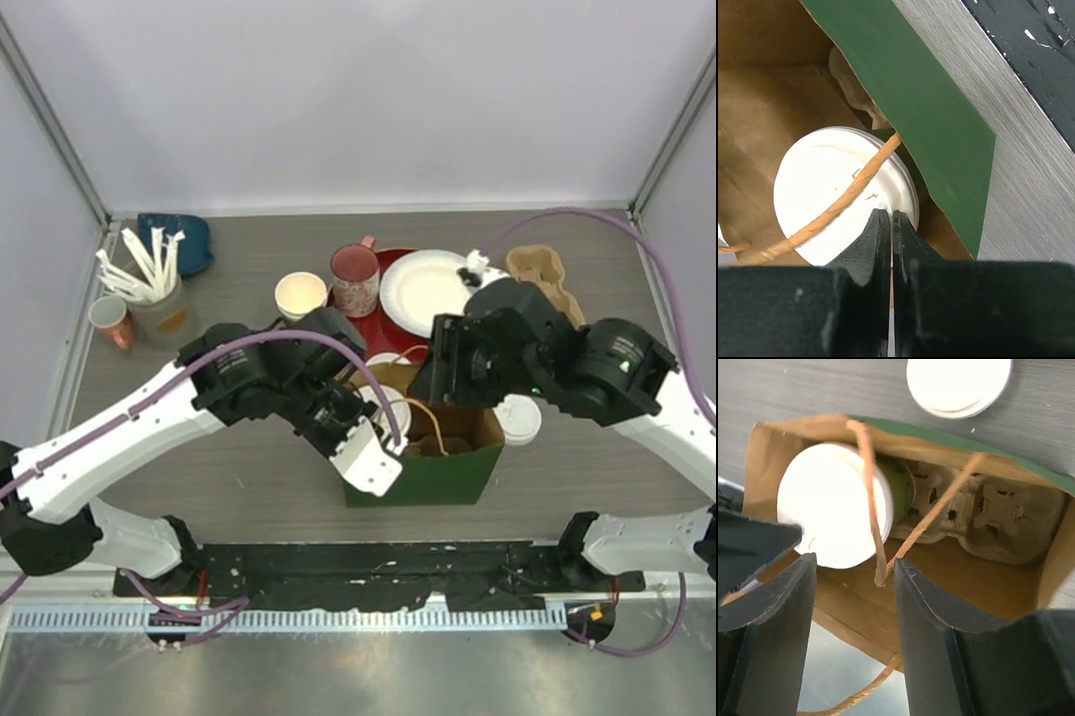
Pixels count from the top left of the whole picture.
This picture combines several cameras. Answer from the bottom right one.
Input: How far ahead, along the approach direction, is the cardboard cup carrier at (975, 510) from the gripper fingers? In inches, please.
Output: 6.3
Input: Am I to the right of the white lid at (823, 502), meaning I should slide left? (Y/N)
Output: Y
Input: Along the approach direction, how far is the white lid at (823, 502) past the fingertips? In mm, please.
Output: 69
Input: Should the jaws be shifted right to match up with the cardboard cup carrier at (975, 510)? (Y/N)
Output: Y
